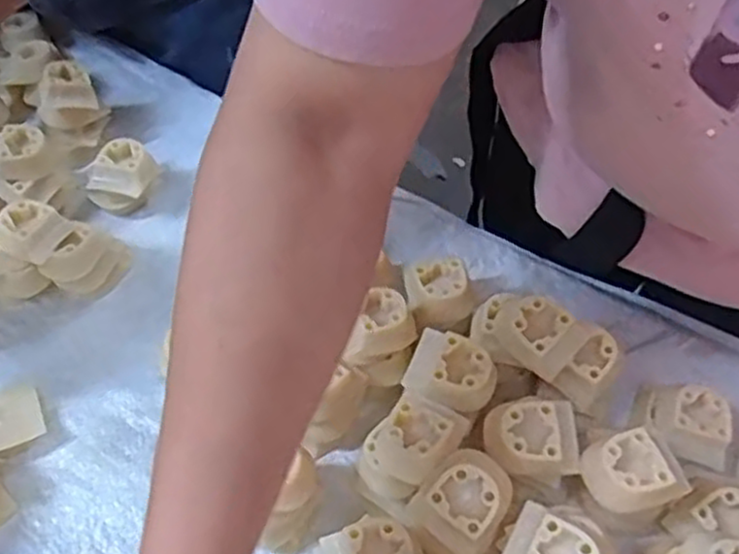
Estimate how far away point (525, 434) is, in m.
0.374
